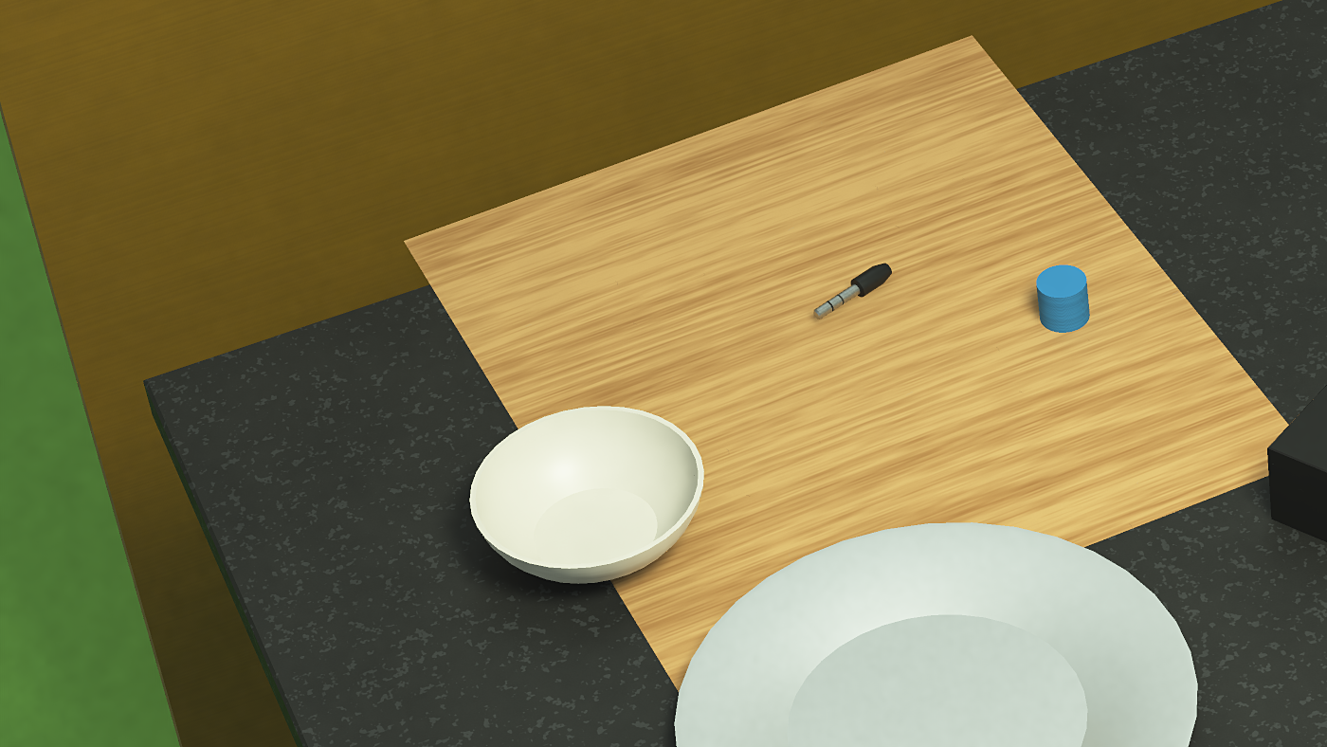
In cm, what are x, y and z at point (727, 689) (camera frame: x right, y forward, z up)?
(3.2, 235.6, -15.8)

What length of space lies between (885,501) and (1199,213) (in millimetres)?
275

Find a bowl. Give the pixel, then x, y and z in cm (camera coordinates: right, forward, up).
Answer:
(588,493), at (-4.0, 248.9, -6.3)

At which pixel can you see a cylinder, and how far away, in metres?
[1063,299], 2.526 metres

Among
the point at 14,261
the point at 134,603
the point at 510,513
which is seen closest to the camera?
the point at 510,513

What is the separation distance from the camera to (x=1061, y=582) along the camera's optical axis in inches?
93.78

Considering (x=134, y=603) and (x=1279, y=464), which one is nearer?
(x=1279, y=464)

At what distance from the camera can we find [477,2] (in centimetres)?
292.3

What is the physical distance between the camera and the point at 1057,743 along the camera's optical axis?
231.1 cm

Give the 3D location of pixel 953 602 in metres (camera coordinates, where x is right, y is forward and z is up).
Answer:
(0.146, 2.390, -0.116)

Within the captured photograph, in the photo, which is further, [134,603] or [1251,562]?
[134,603]

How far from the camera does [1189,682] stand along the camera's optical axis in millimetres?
2313

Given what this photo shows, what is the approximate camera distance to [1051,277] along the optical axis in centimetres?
253.9

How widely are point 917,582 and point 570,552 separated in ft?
0.615

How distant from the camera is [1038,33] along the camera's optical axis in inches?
121.86

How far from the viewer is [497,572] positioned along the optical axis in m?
2.460

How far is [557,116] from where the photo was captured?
2.998m

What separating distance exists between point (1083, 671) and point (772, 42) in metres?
0.781

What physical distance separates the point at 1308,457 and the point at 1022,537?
151 millimetres
